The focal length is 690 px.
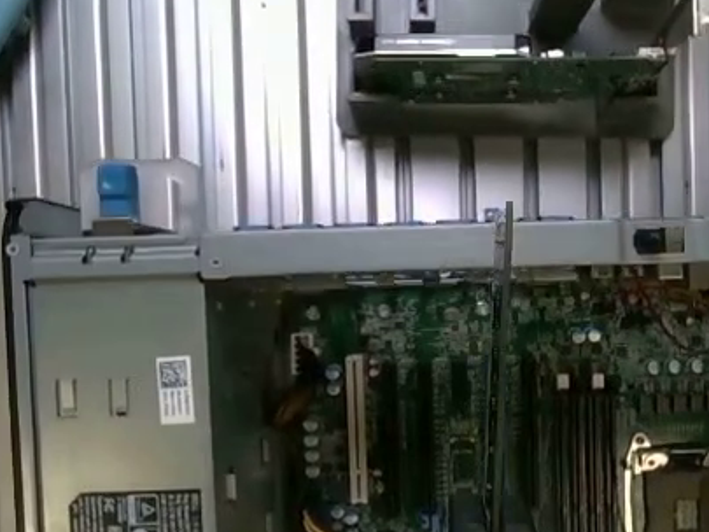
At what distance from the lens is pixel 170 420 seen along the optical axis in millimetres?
268

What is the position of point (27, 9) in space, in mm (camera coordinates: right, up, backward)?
(-196, 154, -453)

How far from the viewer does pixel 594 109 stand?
1.376ft

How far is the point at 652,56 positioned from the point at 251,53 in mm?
237

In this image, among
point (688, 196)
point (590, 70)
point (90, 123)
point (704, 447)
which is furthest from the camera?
point (90, 123)

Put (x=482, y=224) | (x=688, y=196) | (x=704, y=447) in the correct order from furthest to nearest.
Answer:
(x=688, y=196) > (x=704, y=447) > (x=482, y=224)

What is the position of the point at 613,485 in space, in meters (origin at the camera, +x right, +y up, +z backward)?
(0.155, -0.131, -0.389)

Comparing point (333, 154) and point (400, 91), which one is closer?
point (400, 91)

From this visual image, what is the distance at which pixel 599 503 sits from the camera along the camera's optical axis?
39.1 centimetres

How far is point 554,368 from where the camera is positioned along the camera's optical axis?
39.9 cm

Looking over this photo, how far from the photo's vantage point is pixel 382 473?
1.320 feet

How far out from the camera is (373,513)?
15.93 inches

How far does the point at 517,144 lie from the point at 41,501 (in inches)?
12.52

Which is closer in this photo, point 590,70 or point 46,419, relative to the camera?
point 46,419

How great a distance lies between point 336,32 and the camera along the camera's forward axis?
438 millimetres

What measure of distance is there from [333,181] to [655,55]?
0.647ft

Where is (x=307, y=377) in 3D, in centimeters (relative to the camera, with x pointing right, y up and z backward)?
(-2.3, -5.6, -34.8)

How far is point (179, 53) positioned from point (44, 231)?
196mm

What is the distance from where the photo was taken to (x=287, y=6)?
44.3 cm

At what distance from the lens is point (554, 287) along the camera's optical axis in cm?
40.2

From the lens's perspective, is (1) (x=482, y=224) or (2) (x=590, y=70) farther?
(2) (x=590, y=70)

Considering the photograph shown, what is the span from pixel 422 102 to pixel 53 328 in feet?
0.784

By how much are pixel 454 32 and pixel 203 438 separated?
286mm
